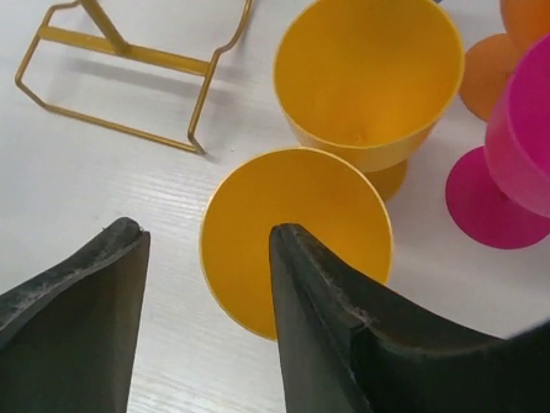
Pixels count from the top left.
If only the right half of the picture were kept, would the yellow cup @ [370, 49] be cropped out?
no
Was the camera aimed too far left to have the yellow cup centred?
yes
